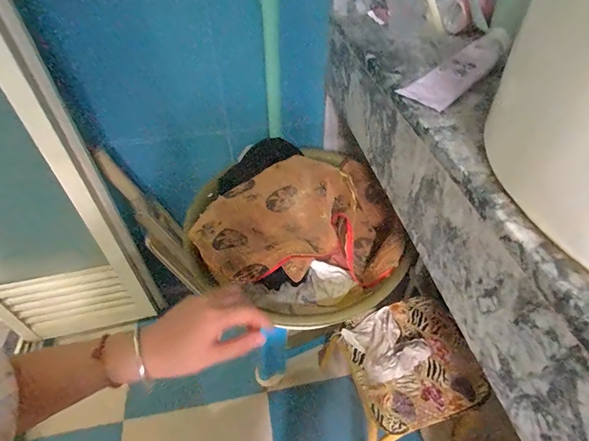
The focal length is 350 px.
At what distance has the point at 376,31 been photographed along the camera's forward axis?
0.53 meters

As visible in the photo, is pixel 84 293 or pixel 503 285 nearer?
pixel 503 285

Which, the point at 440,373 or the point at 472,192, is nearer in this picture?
the point at 472,192

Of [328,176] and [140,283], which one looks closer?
[328,176]

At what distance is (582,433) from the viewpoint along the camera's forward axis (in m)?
0.21

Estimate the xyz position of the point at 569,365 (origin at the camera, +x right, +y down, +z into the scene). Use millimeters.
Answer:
(172, 91, 209)

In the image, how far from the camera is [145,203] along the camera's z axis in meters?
0.82

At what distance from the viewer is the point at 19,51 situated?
60.4cm

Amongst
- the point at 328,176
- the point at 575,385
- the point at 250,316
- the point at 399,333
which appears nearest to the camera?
the point at 575,385

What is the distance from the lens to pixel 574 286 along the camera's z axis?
0.679ft

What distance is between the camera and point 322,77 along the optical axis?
0.68m

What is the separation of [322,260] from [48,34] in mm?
597

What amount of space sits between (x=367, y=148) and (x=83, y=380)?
0.43m

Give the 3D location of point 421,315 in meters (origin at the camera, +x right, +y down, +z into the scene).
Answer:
(0.251, 0.187, 0.667)

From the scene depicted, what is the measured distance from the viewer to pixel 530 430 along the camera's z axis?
0.818 feet

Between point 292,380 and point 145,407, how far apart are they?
0.34 metres

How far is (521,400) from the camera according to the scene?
0.26 metres

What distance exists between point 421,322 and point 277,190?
1.243 ft

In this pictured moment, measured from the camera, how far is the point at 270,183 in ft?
1.92

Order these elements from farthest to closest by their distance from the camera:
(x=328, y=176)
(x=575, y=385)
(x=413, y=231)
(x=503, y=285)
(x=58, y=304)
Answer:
1. (x=58, y=304)
2. (x=328, y=176)
3. (x=413, y=231)
4. (x=503, y=285)
5. (x=575, y=385)

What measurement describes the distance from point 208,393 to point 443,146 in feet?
2.57

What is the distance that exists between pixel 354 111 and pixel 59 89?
22.50 inches

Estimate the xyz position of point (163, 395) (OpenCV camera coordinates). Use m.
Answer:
(-0.306, 0.412, 0.812)
